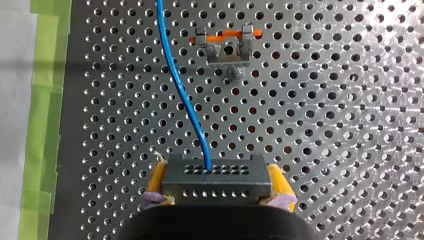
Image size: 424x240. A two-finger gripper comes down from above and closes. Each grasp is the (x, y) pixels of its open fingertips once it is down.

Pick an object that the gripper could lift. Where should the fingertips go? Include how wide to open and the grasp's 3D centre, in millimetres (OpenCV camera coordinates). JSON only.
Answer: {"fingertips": [[223, 82], [225, 19]], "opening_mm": 42, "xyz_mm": [8, -53, 204]}

